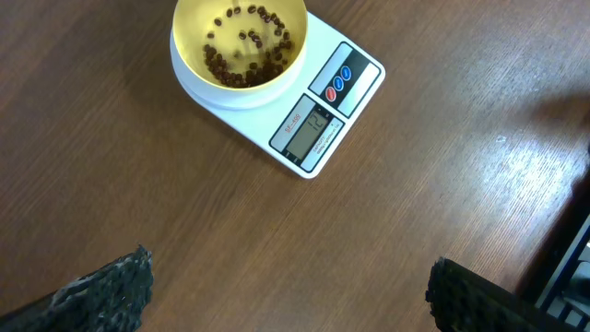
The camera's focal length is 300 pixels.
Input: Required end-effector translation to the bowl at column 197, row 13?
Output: left by 9.4 centimeters; up by 7.9 centimeters; forward by 25.0 centimeters
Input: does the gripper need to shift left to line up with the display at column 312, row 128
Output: nope
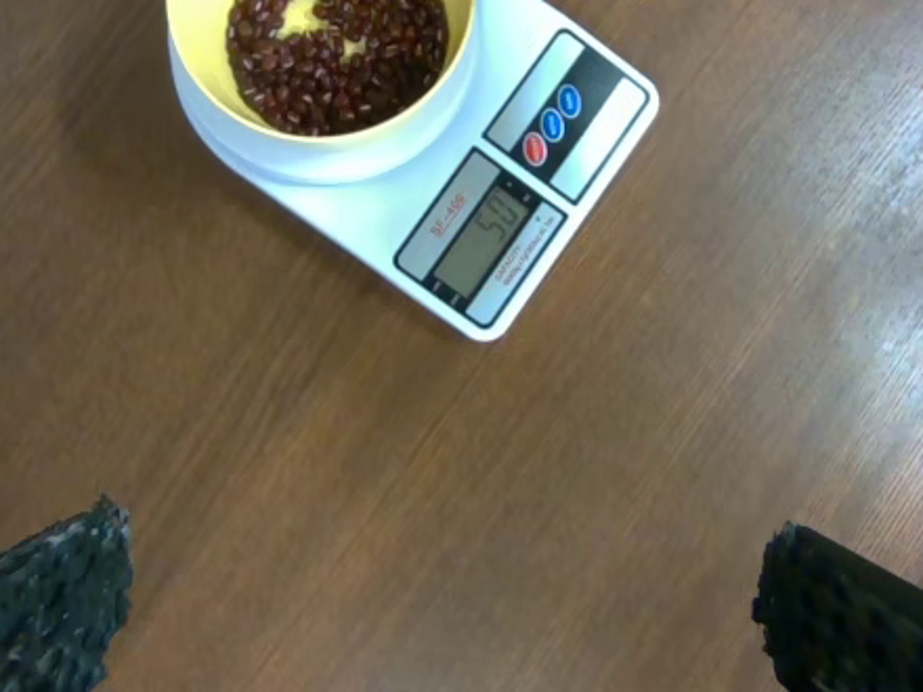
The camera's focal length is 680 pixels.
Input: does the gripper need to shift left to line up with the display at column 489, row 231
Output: nope
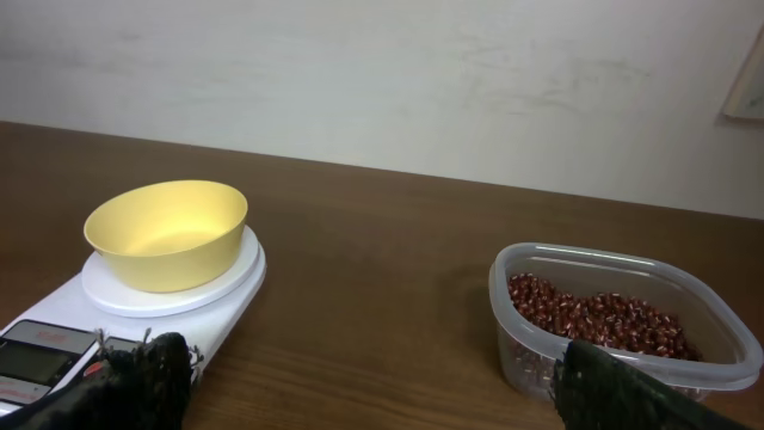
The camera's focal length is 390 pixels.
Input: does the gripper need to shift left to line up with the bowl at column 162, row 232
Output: yep
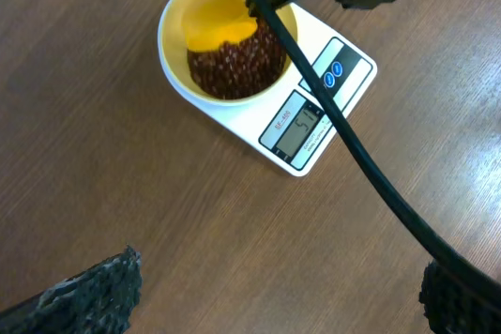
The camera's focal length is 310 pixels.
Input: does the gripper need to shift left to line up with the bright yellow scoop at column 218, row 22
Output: yep
